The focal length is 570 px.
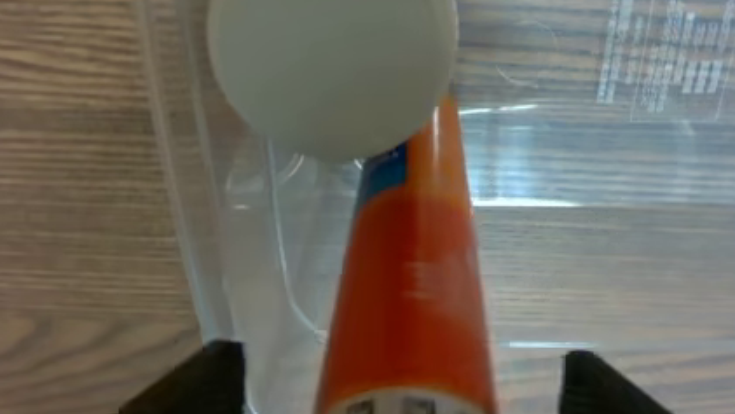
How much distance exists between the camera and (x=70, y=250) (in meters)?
0.222

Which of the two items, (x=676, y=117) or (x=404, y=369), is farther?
(x=676, y=117)

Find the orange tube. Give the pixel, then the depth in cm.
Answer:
(412, 275), 9.2 cm

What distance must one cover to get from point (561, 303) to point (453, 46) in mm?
183

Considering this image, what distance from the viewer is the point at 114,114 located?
0.194 meters

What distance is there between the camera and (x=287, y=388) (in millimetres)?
252

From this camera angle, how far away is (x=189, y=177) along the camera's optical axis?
20.4 centimetres

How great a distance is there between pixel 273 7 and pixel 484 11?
0.410 feet

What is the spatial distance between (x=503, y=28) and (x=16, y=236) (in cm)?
19.2

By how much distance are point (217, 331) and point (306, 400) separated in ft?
0.169

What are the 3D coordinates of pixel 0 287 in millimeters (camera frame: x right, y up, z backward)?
(-144, -31, -233)

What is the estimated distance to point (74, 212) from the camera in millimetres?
214

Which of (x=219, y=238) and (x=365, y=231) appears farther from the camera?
(x=219, y=238)

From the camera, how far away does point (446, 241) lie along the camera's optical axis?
10.2 cm

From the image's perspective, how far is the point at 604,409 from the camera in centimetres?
7.6

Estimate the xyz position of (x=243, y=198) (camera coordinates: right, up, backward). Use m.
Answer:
(-0.044, 0.003, -0.207)

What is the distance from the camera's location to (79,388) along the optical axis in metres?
0.258

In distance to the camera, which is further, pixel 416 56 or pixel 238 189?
pixel 238 189
